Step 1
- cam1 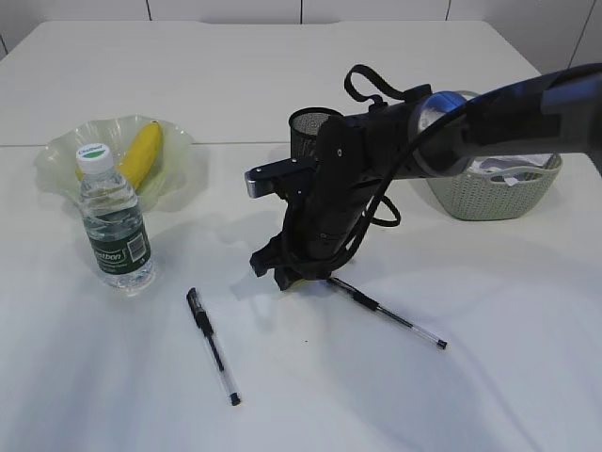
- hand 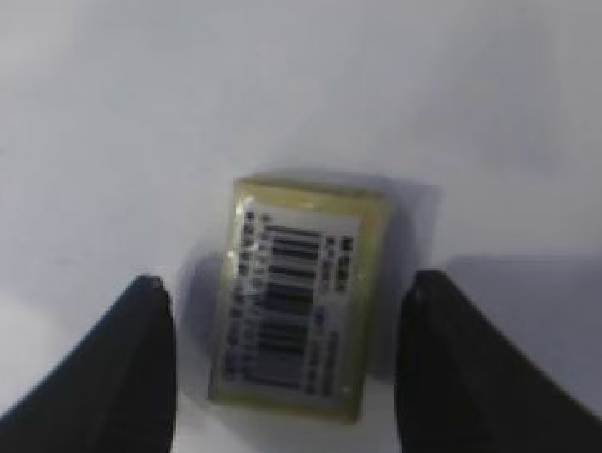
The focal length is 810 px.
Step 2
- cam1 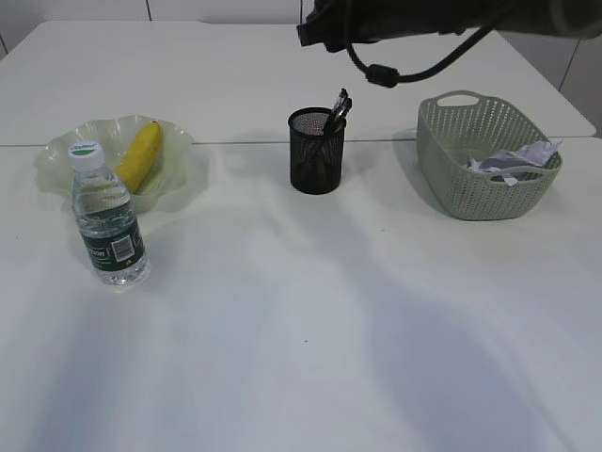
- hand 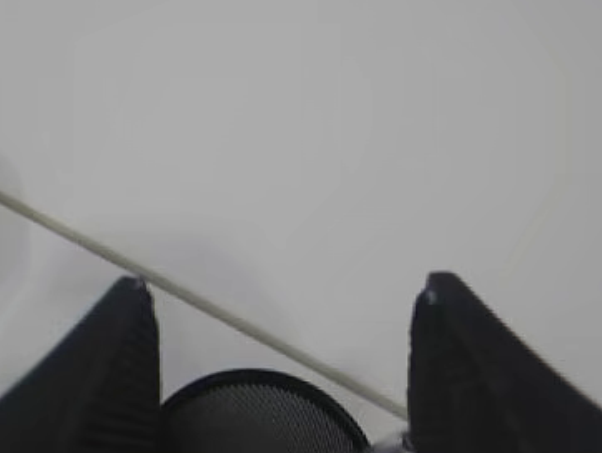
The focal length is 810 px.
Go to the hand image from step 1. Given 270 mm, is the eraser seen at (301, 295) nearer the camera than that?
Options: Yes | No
Yes
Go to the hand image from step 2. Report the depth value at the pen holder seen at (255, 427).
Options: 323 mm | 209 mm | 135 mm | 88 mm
323 mm
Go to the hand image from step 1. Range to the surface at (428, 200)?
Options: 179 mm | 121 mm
121 mm
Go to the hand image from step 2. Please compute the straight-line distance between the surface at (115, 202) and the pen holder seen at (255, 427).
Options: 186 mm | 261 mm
186 mm
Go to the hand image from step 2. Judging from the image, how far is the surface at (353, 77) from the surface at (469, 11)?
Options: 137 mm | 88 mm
137 mm
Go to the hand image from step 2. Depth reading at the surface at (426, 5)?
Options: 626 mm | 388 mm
626 mm
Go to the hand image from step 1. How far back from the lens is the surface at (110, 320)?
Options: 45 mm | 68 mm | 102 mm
102 mm
